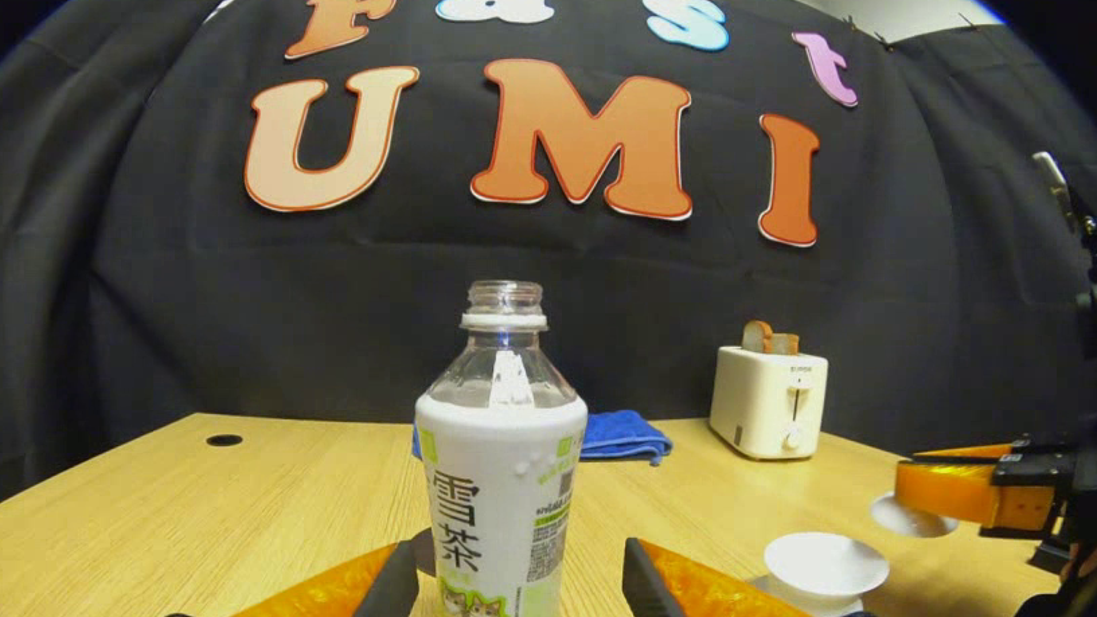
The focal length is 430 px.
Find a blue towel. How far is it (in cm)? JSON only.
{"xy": [617, 432], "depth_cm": 51.9}
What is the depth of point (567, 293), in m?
0.60
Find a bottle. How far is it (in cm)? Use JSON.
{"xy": [503, 414], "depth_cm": 11.9}
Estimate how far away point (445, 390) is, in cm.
13.0
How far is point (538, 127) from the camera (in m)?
0.54
